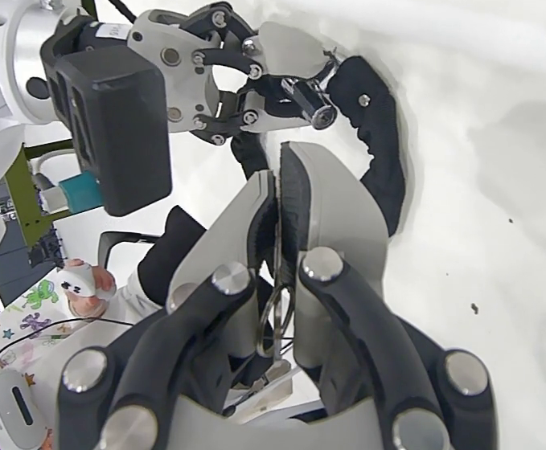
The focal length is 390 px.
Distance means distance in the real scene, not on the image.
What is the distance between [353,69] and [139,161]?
14.1 cm

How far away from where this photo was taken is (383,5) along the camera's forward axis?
166 mm

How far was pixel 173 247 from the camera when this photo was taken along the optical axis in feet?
2.874

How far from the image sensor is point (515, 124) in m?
0.177

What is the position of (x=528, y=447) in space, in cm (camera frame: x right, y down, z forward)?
(16.6, 14.7, 25.2)

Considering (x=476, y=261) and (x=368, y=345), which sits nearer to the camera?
(x=368, y=345)

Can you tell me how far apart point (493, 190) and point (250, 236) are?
6.33 inches

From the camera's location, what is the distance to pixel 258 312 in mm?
92

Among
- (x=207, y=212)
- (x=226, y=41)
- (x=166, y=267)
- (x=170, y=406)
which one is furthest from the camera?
(x=166, y=267)

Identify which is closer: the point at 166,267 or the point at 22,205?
the point at 166,267

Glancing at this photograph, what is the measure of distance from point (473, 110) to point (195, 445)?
0.198 meters

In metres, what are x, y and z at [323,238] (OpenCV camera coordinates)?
(0.012, 0.004, 0.098)

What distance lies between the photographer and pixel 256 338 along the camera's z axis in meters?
0.095

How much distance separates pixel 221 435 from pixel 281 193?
6.9 centimetres

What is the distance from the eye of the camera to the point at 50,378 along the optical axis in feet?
2.680

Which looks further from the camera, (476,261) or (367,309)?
(476,261)

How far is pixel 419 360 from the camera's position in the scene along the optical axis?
0.233ft

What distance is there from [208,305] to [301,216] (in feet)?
0.120

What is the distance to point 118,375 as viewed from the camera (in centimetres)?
7.6

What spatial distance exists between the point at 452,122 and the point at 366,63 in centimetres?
6.4

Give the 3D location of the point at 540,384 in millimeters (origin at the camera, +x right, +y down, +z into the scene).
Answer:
(158, 96, 227)

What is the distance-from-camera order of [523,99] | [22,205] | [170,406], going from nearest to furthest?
[170,406] < [523,99] < [22,205]

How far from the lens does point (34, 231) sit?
3.707 feet
